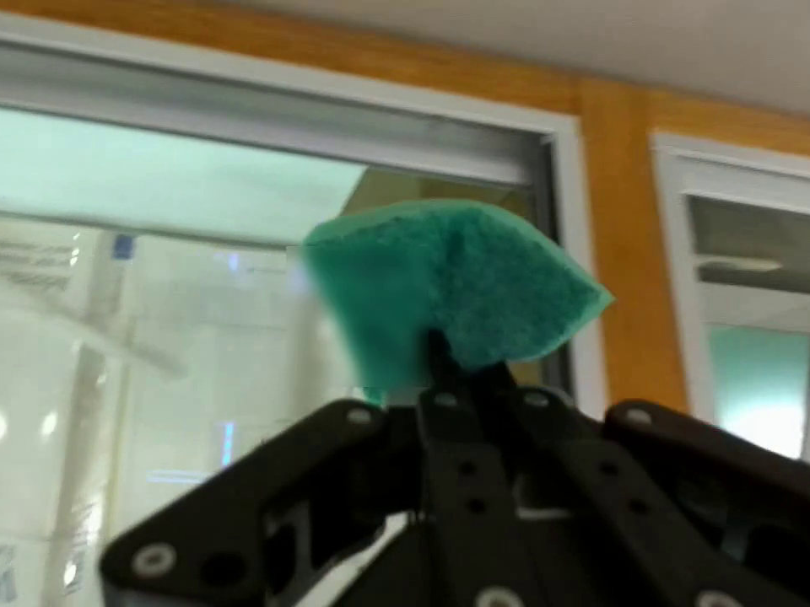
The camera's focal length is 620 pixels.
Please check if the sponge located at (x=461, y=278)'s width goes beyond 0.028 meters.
Yes
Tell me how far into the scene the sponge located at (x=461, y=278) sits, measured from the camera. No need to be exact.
About 15 centimeters
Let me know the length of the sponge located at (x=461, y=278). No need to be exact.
About 6 centimeters
